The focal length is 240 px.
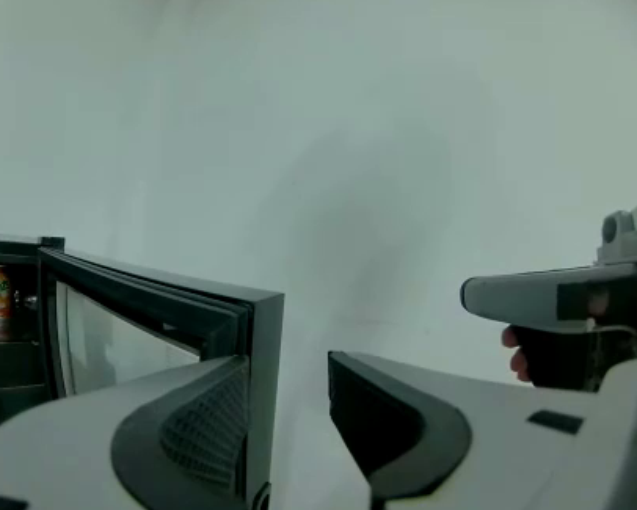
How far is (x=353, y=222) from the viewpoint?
518 mm

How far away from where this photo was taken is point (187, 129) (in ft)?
2.005

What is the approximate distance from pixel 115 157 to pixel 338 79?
2.621ft

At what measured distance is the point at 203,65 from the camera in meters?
0.601

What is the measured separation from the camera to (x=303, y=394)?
54.5cm

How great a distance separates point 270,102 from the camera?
555mm

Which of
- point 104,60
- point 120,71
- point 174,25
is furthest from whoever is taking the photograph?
point 174,25

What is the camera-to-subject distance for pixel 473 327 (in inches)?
18.39

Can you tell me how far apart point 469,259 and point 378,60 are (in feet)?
1.735

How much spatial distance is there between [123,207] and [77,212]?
6.16 inches

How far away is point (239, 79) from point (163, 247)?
1.878 ft

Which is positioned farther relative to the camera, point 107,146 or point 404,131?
point 107,146

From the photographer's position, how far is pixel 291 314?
55.0 centimetres

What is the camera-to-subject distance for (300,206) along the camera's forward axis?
54.2 cm

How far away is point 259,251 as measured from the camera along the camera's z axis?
0.566m

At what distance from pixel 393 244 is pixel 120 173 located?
895mm

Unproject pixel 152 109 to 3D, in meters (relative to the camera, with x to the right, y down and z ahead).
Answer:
(-0.590, -0.529, 0.633)

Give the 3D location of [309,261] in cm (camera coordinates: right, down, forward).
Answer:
(-1.9, 1.5, 53.9)

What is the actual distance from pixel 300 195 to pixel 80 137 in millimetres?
764

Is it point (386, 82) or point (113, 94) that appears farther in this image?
point (113, 94)

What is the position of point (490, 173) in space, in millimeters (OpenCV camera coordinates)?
(381, -168, 453)

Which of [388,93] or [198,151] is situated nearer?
[388,93]

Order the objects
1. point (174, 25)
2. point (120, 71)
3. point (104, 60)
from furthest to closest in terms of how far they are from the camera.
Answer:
point (174, 25) → point (120, 71) → point (104, 60)
